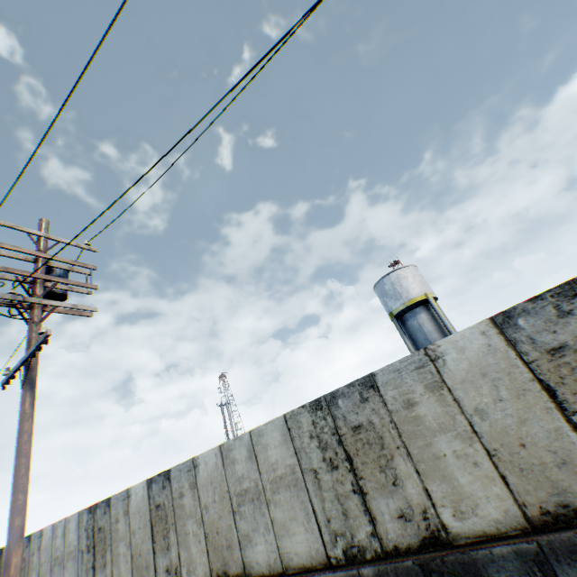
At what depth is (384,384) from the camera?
588 cm

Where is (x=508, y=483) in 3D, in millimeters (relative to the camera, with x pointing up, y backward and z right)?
(-3039, -4492, 3432)

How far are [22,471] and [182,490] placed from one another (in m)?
4.95

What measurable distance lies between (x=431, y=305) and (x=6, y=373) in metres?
23.4

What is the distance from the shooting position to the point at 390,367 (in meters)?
5.88

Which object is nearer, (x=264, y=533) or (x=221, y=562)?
(x=264, y=533)

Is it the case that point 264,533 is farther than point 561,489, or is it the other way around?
point 264,533

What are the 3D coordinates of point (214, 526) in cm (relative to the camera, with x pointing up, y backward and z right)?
(-623, -756, -195)

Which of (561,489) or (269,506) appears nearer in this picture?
(561,489)

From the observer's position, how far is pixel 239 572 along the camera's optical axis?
6848 mm

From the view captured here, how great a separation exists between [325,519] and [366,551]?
3.00 ft

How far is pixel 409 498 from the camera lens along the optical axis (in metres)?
5.20

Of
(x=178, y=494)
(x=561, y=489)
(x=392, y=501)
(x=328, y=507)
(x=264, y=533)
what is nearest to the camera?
(x=561, y=489)

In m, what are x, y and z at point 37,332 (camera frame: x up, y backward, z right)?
(-0.90, -5.93, -5.16)

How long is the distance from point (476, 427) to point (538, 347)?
166cm

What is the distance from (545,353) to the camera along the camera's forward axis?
4.57 metres

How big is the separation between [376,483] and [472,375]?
109 inches

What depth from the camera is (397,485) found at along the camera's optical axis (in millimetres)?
5359

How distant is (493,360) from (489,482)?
1.93 m

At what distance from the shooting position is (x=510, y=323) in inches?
194

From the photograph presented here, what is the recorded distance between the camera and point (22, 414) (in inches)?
202

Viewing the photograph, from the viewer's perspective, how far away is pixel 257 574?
657 centimetres

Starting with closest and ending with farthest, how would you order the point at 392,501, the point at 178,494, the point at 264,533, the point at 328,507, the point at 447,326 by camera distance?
the point at 392,501
the point at 328,507
the point at 264,533
the point at 178,494
the point at 447,326
